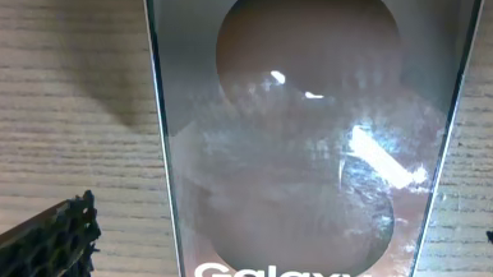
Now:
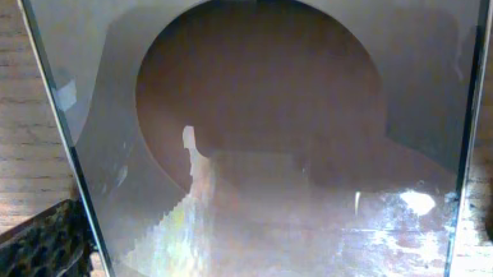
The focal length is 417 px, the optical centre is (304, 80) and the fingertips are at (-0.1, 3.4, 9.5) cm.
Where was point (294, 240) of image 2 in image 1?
[319, 161]
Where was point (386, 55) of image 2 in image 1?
[404, 23]
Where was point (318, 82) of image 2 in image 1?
[352, 43]
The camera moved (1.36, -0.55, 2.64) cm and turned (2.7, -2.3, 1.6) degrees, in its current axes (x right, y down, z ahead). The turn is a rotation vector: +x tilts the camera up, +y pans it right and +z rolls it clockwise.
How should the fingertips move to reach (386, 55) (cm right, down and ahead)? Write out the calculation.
In image 1: (404, 23)
Lens distortion: small
Without the rotation = (404, 23) rotated by (-2.7, 2.3, -1.6) degrees = (420, 39)
Disparity in x = 420 - 386 = 34 px
Pixels from centre = 420 - 304 = 116 px
Depth = (focal length * move right - pixels from centre * move ahead) / disparity = (417 * 1.36 - 116 * 2.64) / 34 = (567.12 - 306.24) / 34 = 260.88 / 34 = 7.7 cm
Right of the camera = (x - centre x) * depth / focal length = (386 - 304) * 7.7 / 417 = 1.5 cm
Down from the camera = (y - centre y) * depth / focal length = (55 - 80) * 7.7 / 417 = -0.5 cm
From the fingertips = (right, down, depth) - fingertips = (1.5, -0.5, 7.7) - (-0.1, 3.4, 9.5) = (1.6, -3.9, -1.8) cm
Between the fingers? no
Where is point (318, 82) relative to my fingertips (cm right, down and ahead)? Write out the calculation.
In image 1: (352, 43)
Lens distortion: small
Without the rotation = (352, 43) rotated by (-2.7, 2.3, -1.6) degrees = (368, 61)
Disparity in x = 368 - 318 = 50 px
Pixels from centre = 368 - 304 = 64 px
Depth = (focal length * move right - pixels from centre * move ahead) / disparity = (417 * 1.36 - 64 * 2.64) / 50 = (567.12 - 168.96) / 50 = 398.16 / 50 = 8.0 cm
Right of the camera = (x - centre x) * depth / focal length = (318 - 304) * 8.0 / 417 = 0.3 cm
Down from the camera = (y - centre y) * depth / focal length = (82 - 80) * 8.0 / 417 = 0.0 cm
From the fingertips = (right, down, depth) - fingertips = (0.3, 0.0, 8.0) - (-0.1, 3.4, 9.5) = (0.4, -3.4, -1.5) cm
Between the fingers? no
